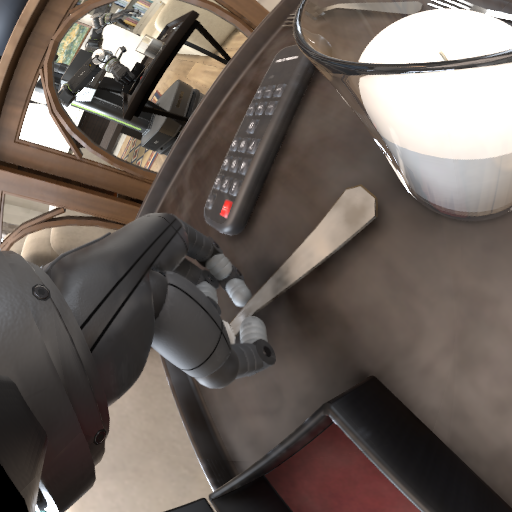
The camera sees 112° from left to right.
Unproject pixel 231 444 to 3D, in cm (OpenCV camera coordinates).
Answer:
(-1.9, 14.3, 16.2)

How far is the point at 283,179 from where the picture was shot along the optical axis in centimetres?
17.3

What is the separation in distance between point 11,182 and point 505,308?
2.366 feet

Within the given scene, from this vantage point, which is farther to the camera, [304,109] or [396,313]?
[304,109]

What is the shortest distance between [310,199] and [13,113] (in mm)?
601

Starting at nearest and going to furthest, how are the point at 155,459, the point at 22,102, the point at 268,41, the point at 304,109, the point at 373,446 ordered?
1. the point at 373,446
2. the point at 304,109
3. the point at 268,41
4. the point at 22,102
5. the point at 155,459

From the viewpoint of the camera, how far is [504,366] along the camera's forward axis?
0.07 m

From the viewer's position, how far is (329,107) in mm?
154

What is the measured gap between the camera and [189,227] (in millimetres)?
125

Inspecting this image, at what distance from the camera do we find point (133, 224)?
0.300 ft

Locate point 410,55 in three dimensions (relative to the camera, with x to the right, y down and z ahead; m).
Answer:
(0.057, -0.074, 0.064)

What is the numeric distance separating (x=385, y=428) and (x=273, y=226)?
5.29 inches

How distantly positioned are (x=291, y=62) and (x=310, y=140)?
0.245 feet

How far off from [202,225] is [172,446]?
1.887ft

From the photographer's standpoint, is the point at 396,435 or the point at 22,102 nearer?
the point at 396,435

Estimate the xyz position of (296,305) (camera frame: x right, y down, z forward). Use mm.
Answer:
(24, 29, 149)

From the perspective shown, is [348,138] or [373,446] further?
[348,138]

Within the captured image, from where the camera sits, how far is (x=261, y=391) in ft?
0.51

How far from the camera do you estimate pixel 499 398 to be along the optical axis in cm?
6.3

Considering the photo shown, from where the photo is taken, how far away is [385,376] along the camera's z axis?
10.4 cm

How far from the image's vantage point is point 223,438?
169 mm

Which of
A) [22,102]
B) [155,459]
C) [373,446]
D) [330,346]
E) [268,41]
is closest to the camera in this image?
[373,446]

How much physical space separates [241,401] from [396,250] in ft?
0.46
